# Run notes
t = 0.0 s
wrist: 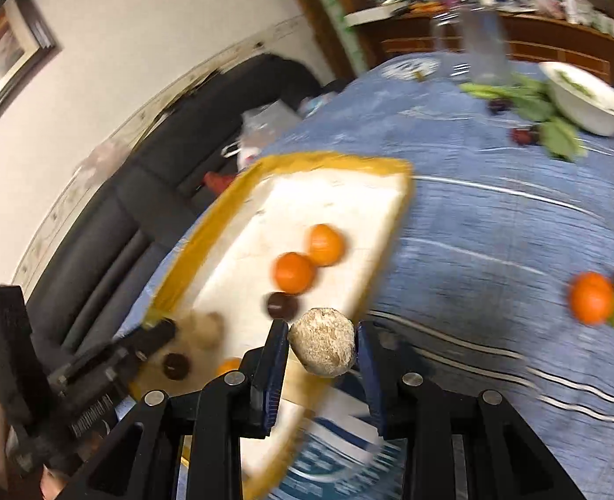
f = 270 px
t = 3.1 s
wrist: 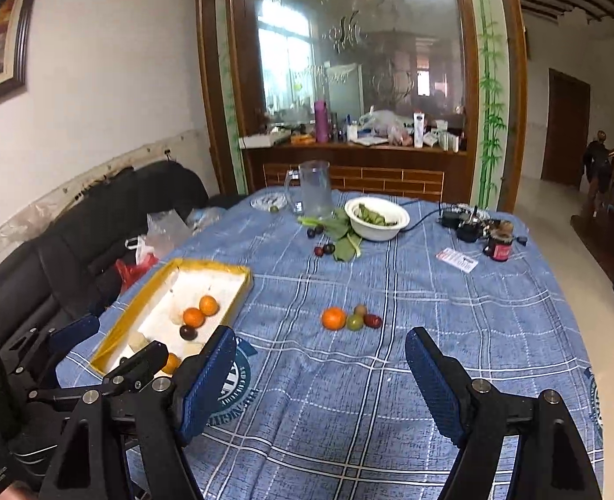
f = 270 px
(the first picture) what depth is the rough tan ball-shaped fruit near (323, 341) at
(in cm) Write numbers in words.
eleven centimetres
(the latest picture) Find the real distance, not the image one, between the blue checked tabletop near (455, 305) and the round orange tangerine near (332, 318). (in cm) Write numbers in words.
twenty-one centimetres
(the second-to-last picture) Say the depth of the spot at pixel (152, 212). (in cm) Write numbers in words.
eighty-six centimetres
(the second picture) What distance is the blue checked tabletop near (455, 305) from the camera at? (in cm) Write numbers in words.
forty centimetres
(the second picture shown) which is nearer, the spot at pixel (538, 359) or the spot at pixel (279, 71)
the spot at pixel (538, 359)
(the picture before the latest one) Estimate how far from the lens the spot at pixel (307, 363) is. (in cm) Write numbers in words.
eleven centimetres
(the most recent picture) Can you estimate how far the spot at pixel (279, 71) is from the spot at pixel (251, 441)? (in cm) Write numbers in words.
one hundred seventy-one centimetres
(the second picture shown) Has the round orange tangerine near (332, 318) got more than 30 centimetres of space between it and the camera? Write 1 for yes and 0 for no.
1
